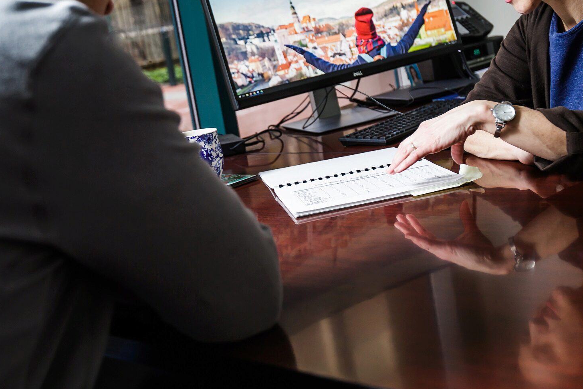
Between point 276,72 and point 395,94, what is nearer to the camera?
point 276,72

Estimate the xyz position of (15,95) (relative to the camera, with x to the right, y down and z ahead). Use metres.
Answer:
(-0.22, -0.08, 0.55)

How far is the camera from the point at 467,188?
3.81 feet

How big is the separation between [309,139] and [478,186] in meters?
0.70

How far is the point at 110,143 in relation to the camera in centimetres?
58

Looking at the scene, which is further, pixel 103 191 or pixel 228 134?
pixel 228 134

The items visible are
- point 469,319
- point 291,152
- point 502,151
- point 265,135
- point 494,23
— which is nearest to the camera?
point 469,319

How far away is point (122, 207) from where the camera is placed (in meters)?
0.59

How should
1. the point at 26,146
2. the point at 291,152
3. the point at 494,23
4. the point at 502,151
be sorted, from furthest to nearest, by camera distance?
1. the point at 494,23
2. the point at 291,152
3. the point at 502,151
4. the point at 26,146

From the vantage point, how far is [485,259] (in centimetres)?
83

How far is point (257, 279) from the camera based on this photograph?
685 mm

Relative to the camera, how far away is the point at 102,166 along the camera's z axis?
580 millimetres

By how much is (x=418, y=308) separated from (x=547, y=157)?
56cm

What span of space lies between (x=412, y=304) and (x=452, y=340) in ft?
0.31

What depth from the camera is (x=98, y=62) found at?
0.59 meters

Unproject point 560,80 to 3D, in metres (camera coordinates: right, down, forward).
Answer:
(0.61, -0.26, 1.58)

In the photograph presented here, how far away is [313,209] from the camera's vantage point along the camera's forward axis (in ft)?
3.67

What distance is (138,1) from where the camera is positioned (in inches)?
89.9

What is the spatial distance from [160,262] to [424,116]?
1.15 meters

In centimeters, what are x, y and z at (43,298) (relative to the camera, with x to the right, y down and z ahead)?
(-22, 9, 63)

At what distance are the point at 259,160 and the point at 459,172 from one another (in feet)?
1.86

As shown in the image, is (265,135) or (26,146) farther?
(265,135)

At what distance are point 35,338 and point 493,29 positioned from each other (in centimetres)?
207
